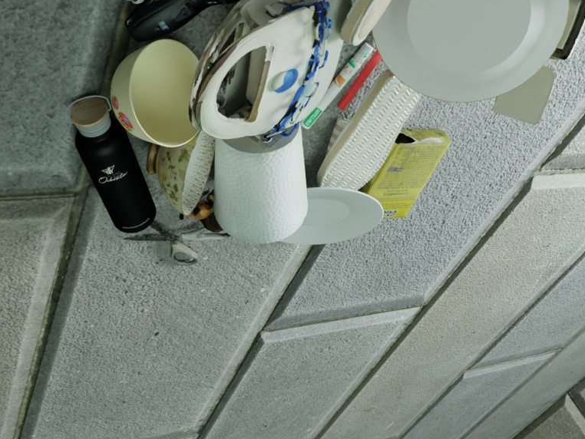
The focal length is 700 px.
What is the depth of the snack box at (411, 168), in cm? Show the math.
Endpoints: (442, 130), (383, 217)
Physical span ≈ 17.0 cm
Apparent span = √((442 − 383)² + (217 − 130)²) = 105 px
Depth = focal length × physical span ÷ apparent span = 700 × 17.0 ÷ 105 = 113.3 cm
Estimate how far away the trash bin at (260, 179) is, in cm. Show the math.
Endpoints: (276, 140), (275, 242)
Physical span ≈ 13.4 cm
Apparent span = √((276 − 275)² + (242 − 140)²) = 102 px
Depth = focal length × physical span ÷ apparent span = 700 × 13.4 ÷ 102 = 92.0 cm
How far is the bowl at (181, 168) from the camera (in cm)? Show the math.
Endpoints: (190, 139), (190, 215)
Physical span ≈ 9.4 cm
Apparent span = 215 − 139 = 76 px
Depth = focal length × physical span ÷ apparent span = 700 × 9.4 ÷ 76 = 86.6 cm
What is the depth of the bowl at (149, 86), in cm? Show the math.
Endpoints: (162, 38), (162, 146)
Physical span ≈ 12.1 cm
Apparent span = 146 − 38 = 108 px
Depth = focal length × physical span ÷ apparent span = 700 × 12.1 ÷ 108 = 78.4 cm
